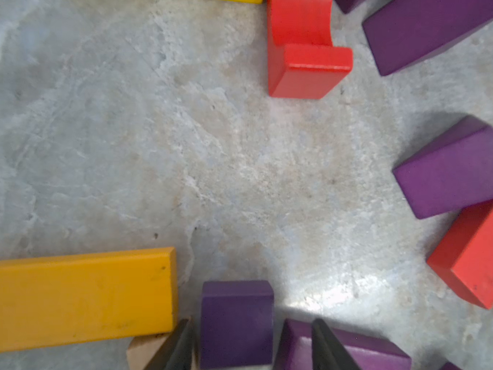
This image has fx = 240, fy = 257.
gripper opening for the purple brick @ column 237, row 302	0.03 meters
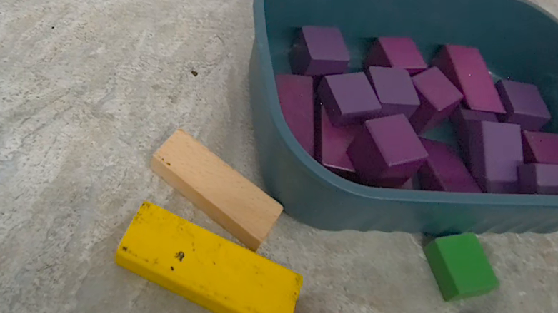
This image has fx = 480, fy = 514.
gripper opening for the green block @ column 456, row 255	0.03 meters
